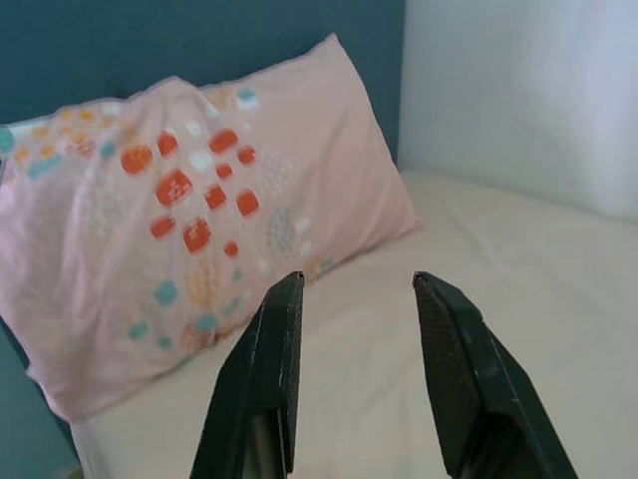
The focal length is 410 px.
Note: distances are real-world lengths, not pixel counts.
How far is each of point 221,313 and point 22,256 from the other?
22.9 centimetres

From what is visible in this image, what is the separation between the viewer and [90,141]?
1.414 ft

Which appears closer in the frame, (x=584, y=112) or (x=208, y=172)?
(x=208, y=172)

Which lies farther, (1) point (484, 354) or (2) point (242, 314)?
(2) point (242, 314)

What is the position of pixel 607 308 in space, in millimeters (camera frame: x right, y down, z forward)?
(381, 98, 524)

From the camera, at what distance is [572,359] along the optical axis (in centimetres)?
45.9

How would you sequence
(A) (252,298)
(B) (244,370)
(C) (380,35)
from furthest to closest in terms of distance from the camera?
(C) (380,35)
(A) (252,298)
(B) (244,370)

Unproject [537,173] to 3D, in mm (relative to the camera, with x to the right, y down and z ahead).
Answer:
(461, -128, 839)

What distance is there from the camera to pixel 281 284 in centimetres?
9.6

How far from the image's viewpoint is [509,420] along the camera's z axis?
0.066 meters

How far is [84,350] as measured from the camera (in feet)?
1.515

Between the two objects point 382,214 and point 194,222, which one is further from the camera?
point 382,214

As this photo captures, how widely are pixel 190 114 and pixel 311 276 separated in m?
0.299

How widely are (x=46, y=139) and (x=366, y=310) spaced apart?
1.467 ft

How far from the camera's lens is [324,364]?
50.2 cm

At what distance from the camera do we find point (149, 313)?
0.471m

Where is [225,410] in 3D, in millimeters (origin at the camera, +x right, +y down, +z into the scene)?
(-16, 30, 67)

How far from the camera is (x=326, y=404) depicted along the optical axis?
17.65 inches

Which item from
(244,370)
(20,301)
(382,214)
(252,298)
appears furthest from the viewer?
(382,214)

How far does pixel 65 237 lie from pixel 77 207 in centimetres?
3.5

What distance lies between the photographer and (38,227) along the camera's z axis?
0.419m

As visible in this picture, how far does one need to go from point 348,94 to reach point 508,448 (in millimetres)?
652

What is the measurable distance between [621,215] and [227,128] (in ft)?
2.464
